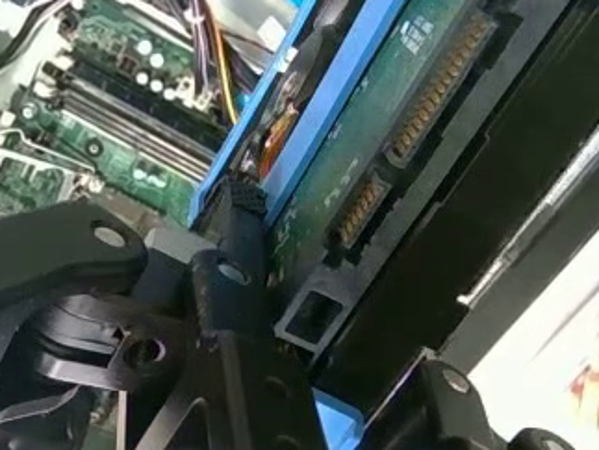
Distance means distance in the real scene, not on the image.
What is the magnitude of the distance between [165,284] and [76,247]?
0.76 inches

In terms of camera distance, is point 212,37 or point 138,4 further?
point 138,4

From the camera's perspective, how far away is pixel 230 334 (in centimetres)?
9.7

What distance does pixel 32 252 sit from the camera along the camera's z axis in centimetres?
9.8

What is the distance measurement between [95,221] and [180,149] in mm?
335

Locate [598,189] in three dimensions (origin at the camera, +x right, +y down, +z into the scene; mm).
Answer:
(121, -14, 309)

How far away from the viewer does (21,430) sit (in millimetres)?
411

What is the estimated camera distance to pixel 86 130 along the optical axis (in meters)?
0.445

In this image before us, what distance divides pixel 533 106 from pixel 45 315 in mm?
80

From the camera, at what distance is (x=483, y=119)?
11.9 cm

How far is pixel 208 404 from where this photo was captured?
0.088m

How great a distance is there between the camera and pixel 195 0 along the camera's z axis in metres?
0.361

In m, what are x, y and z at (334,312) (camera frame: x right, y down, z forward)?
(0.006, 0.015, 0.130)

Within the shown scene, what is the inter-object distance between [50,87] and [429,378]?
1.159 feet

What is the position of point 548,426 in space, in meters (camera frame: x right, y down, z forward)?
(0.197, 0.161, 0.584)

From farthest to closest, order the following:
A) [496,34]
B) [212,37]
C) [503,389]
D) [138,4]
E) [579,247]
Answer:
[503,389] > [138,4] > [212,37] > [579,247] > [496,34]

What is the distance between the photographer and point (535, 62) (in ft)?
0.380

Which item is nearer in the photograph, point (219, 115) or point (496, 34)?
point (496, 34)

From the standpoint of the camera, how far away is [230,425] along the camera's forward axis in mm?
78

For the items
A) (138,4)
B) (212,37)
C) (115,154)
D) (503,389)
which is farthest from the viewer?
(503,389)

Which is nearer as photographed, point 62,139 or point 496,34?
point 496,34

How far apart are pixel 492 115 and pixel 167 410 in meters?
0.067

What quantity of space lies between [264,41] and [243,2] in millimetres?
57
